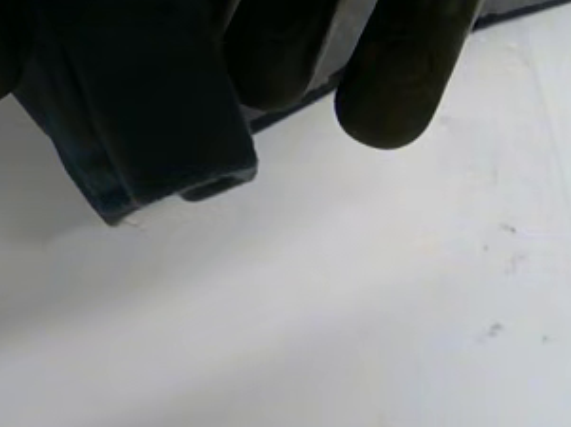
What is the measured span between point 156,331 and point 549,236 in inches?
6.07

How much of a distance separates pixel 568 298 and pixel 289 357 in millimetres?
120

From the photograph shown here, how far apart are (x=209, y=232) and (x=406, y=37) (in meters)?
0.093

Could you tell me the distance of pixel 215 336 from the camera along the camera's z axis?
20.3 cm

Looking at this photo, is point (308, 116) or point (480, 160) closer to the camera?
point (308, 116)

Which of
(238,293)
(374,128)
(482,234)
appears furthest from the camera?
(482,234)

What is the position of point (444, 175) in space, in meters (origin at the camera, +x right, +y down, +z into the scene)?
(0.050, -0.013, 0.253)

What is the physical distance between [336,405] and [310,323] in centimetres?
2.5

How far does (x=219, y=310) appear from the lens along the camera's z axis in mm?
204

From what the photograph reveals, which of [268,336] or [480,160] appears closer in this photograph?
[268,336]

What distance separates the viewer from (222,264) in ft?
0.671

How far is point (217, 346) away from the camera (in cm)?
20.4

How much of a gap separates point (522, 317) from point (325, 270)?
0.085 m

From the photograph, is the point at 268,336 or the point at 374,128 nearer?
the point at 374,128

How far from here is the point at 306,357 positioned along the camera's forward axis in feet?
0.723

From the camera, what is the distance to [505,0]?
26.8 centimetres

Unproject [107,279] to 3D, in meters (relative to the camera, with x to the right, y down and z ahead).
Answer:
(-0.044, 0.017, 0.185)

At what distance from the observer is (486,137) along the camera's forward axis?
0.265 meters

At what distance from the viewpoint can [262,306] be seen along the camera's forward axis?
0.212 m

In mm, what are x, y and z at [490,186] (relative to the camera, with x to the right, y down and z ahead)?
(67, -10, 265)

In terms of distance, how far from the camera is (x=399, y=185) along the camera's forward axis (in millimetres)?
242

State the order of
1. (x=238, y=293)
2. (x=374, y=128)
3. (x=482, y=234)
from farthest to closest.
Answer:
(x=482, y=234), (x=238, y=293), (x=374, y=128)
